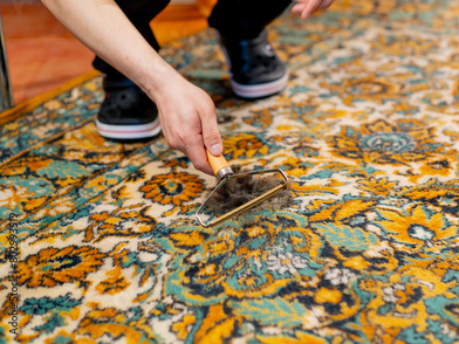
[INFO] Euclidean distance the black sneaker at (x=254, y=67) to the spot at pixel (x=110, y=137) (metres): 0.27
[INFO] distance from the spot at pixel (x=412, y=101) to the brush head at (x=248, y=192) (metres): 0.43
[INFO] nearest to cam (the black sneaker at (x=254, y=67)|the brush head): brush head
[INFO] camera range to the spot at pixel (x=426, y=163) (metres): 1.22
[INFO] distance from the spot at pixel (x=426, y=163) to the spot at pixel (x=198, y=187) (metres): 0.33
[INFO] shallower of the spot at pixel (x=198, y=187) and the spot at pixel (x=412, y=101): spot at pixel (x=198, y=187)
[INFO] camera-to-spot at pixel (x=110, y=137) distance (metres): 1.31
